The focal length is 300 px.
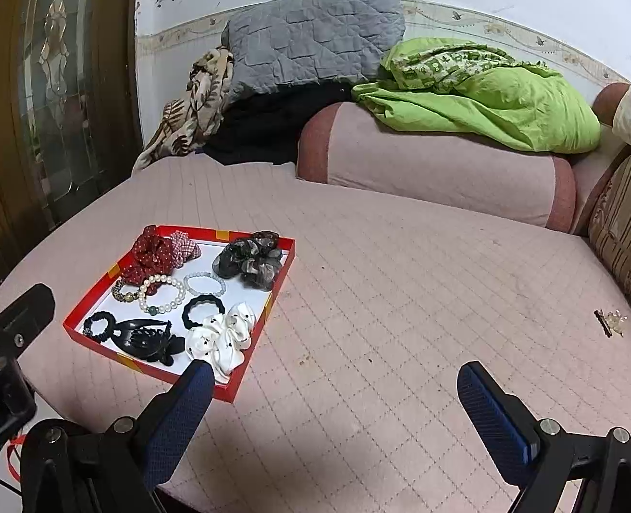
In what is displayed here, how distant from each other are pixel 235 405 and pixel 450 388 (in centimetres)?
22.6

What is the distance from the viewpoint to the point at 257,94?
821mm

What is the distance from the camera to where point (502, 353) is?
0.304 metres

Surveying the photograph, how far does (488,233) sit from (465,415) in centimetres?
44.7

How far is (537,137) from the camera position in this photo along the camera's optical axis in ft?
1.839

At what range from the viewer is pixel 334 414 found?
0.822ft

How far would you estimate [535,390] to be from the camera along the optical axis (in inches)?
9.81

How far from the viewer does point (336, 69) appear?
2.461ft

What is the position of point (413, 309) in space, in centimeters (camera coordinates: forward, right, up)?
(37.7, 13.1, -7.1)

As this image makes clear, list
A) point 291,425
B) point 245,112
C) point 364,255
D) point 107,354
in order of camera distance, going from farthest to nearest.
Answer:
point 245,112, point 364,255, point 107,354, point 291,425

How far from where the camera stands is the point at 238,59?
772 millimetres

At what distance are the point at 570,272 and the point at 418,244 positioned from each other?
350 mm

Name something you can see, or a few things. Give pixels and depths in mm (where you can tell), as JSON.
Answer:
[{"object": "small clip", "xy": [609, 321]}, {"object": "pink quilted sofa seat", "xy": [389, 320], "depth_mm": 359}]

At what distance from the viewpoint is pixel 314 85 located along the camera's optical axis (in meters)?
0.783

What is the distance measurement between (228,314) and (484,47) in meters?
0.905

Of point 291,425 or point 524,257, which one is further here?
point 524,257

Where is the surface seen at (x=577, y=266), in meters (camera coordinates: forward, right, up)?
(0.464, 0.580, -0.010)
